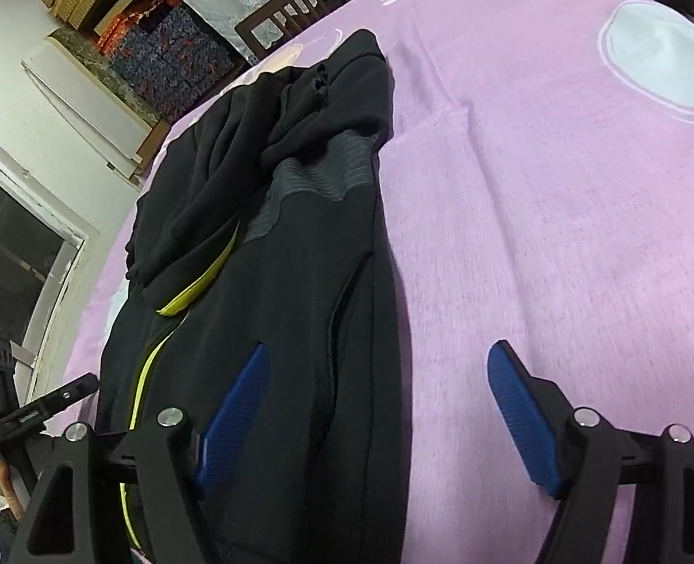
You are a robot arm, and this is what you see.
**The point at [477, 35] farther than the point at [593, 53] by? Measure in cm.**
7.0 cm.

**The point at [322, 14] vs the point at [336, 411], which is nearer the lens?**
The point at [336, 411].

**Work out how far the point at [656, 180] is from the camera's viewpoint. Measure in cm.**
10.0 cm.

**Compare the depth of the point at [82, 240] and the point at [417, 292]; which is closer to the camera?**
The point at [417, 292].

